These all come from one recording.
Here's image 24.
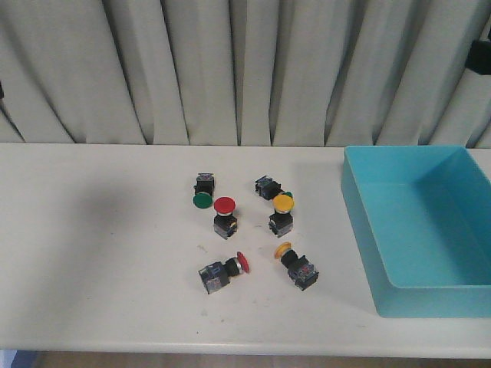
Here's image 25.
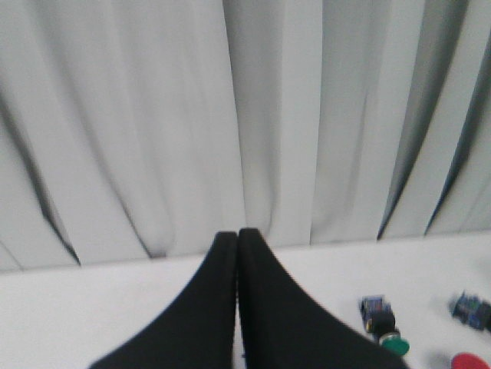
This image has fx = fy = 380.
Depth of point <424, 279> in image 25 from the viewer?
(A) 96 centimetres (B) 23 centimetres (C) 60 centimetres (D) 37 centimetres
(C)

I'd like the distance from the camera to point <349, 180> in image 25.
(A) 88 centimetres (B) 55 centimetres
(B)

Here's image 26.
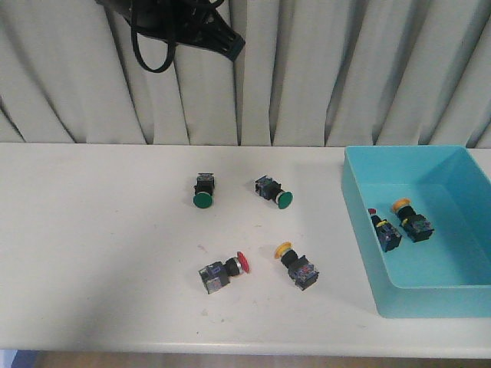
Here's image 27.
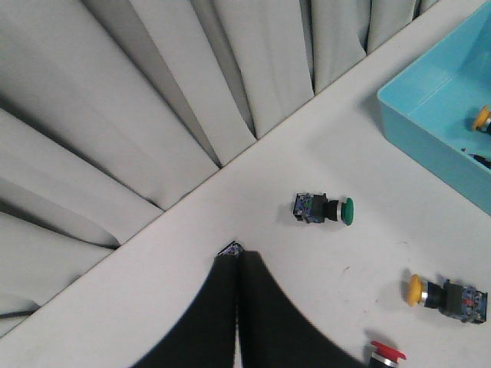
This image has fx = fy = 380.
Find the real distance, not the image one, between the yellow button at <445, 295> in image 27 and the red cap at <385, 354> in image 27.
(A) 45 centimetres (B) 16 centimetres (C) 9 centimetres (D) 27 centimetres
(C)

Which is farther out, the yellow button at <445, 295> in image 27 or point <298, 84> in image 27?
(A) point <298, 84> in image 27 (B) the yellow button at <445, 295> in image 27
(A)

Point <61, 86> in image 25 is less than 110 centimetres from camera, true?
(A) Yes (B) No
(A)

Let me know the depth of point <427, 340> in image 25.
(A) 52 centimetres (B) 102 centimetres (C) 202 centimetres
(A)

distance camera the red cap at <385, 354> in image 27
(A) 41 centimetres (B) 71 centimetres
(A)

